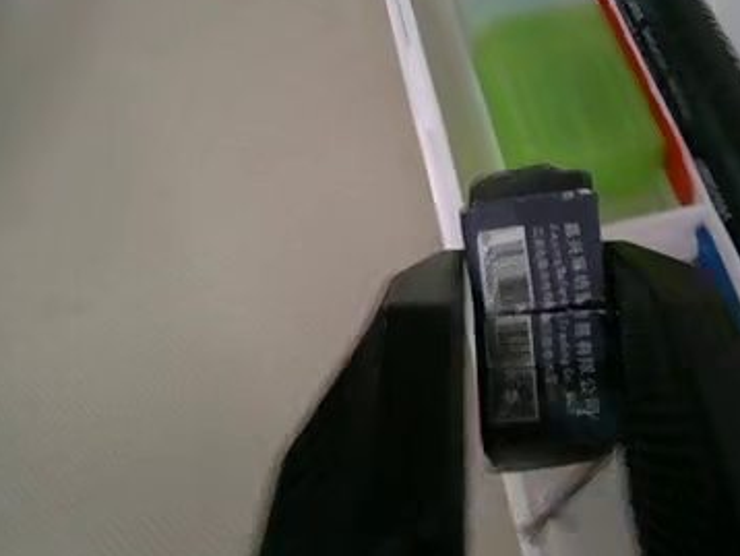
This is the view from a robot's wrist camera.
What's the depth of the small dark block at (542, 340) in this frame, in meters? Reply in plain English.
Relative to the camera, the small dark block at (542, 340) sits at a depth of 0.088 m.
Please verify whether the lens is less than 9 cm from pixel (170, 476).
no
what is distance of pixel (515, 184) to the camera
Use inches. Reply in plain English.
The distance between the lens and pixel (515, 184) is 3.7 in.
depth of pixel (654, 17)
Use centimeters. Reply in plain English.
Pixel (654, 17) has a depth from the camera of 14.2 cm.
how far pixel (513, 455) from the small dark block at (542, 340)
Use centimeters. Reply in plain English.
The small dark block at (542, 340) lies at a distance from pixel (513, 455) of about 1.3 cm.
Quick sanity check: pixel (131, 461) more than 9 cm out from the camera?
yes
